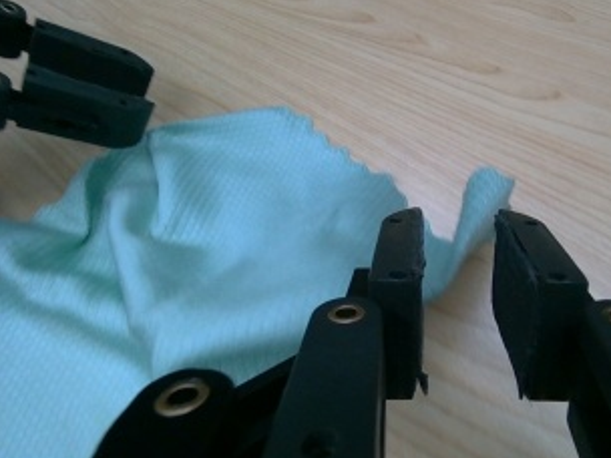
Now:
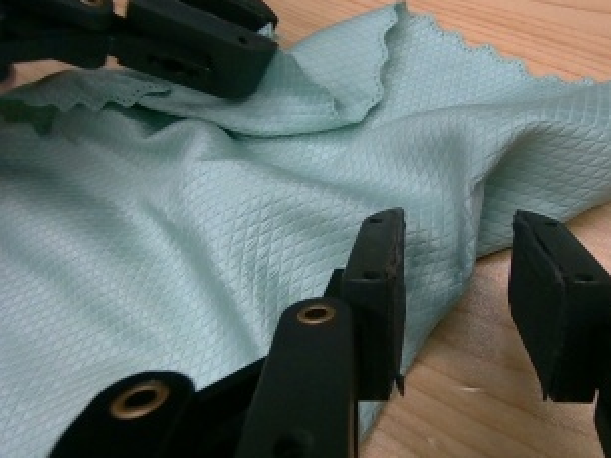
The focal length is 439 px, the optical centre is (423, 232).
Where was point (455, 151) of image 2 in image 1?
hidden
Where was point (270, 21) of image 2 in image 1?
moved
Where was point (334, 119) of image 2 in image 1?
hidden
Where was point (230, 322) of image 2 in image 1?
hidden
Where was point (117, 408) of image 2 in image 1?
on the gripper
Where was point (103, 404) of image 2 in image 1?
on the gripper
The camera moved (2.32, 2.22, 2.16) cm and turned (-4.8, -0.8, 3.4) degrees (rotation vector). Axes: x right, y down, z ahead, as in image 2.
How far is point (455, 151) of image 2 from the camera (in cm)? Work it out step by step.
In image 1: hidden, so can't triangulate
Depth ≈ 10.0 cm
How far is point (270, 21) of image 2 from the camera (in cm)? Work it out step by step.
In image 1: it moved, so can't triangulate
Depth ≈ 14.0 cm
